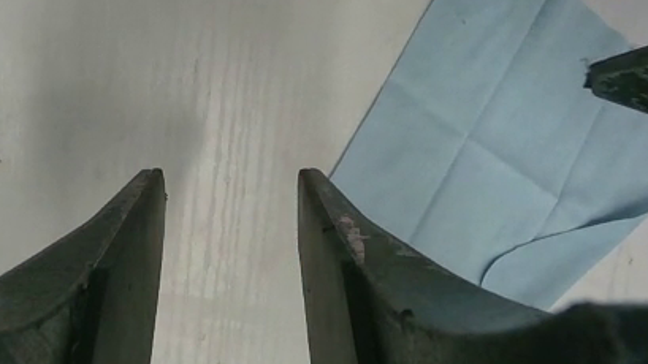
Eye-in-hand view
[request] How far left or right of the fingertips is the light blue cloth at (x=484, y=157)?
[reply] 93 mm to the right
[request] What's the z-distance of the light blue cloth at (x=484, y=157) from the camera?
[reply] 225 mm
